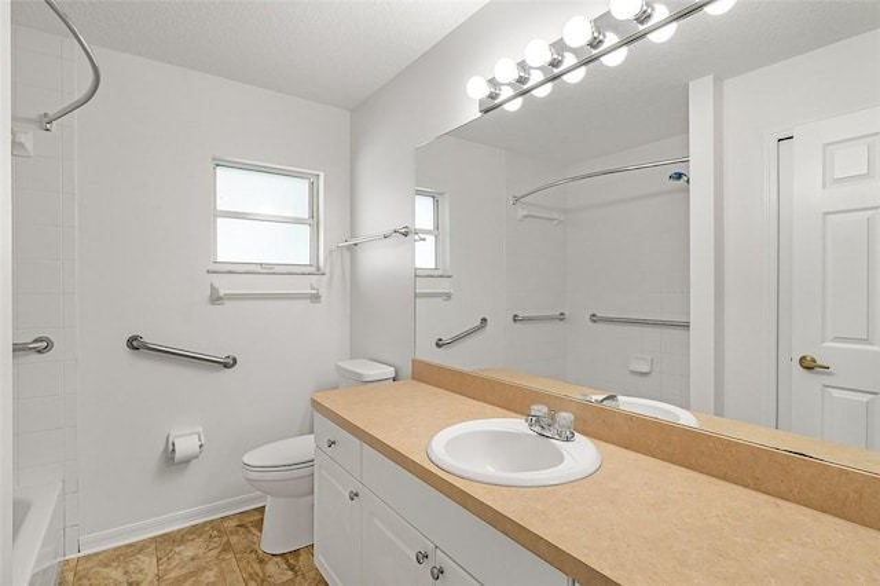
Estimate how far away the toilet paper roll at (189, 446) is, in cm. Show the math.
Opposite edges: (173, 444), (203, 444)
Physical size ≈ 15.1 cm
Size in the image = 203 - 173 = 30 px
Focal length ≈ 450 px
Distance from the camera = focal length × physical size / size in the image = 450 × 15.1 / 30 = 226.5 cm
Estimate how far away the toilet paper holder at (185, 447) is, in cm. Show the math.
Opposite edges: (166, 445), (204, 445)
Physical size ≈ 19.0 cm
Size in the image = 204 - 166 = 38 px
Distance from the camera = focal length × physical size / size in the image = 450 × 19.0 / 38 = 225.0 cm
